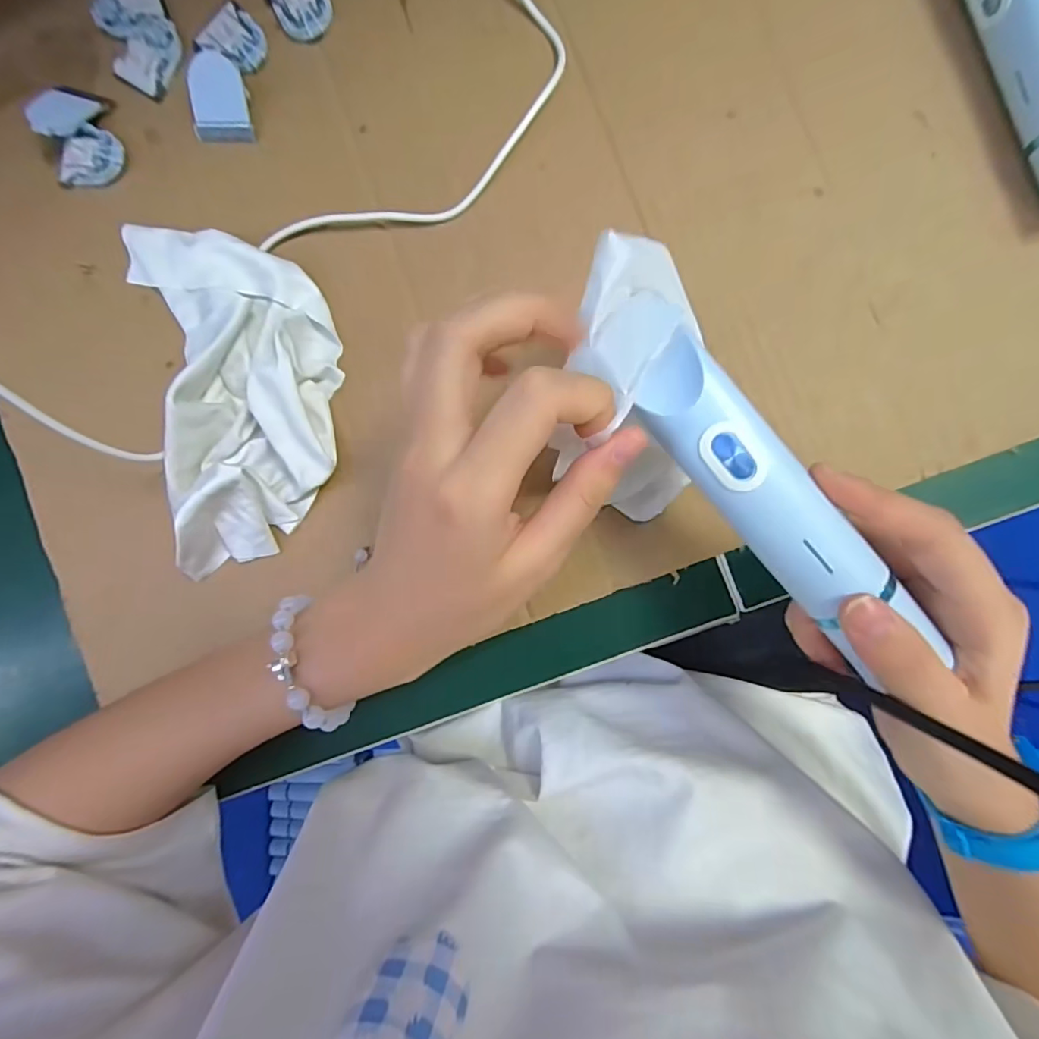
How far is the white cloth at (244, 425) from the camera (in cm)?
25.7
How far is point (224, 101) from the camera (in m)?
0.266
